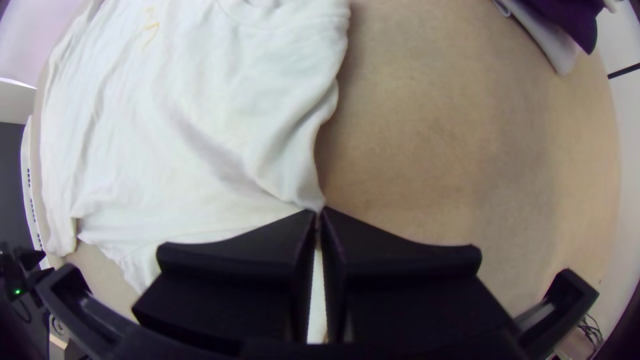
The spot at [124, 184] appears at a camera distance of 14.2 centimetres.
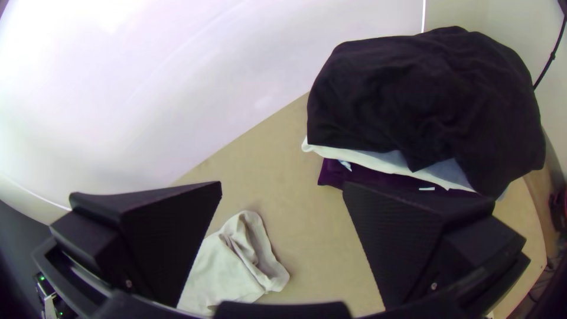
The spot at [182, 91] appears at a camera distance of 45.0 centimetres.
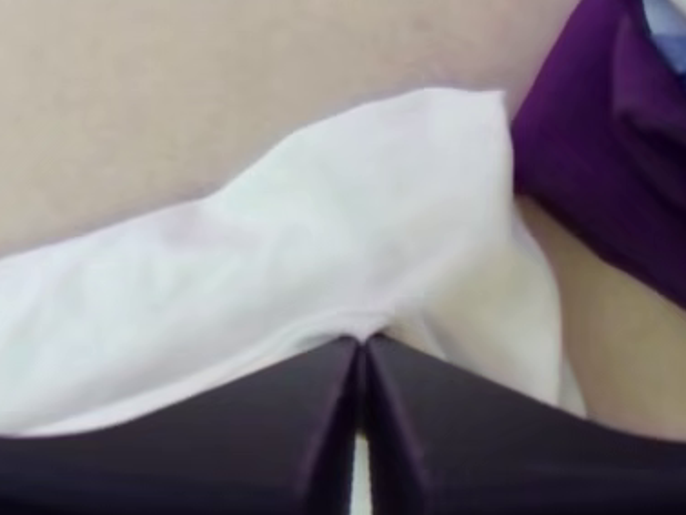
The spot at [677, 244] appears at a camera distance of 16.5 centimetres.
